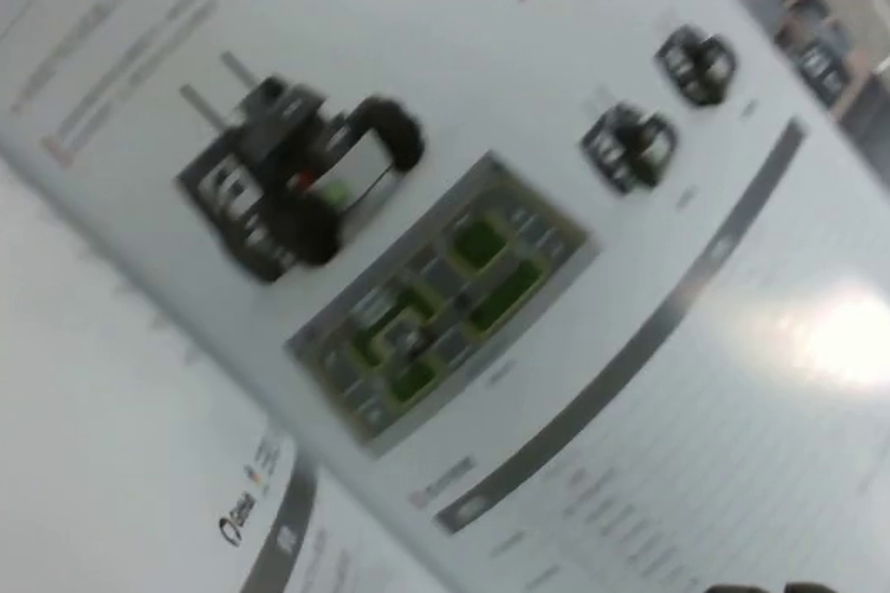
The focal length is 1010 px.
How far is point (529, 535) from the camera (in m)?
0.292
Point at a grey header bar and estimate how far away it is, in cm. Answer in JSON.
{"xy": [546, 444], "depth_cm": 28.5}
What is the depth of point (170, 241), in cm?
27.7
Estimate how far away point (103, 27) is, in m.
0.262
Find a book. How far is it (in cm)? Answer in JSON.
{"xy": [397, 498], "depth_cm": 29.3}
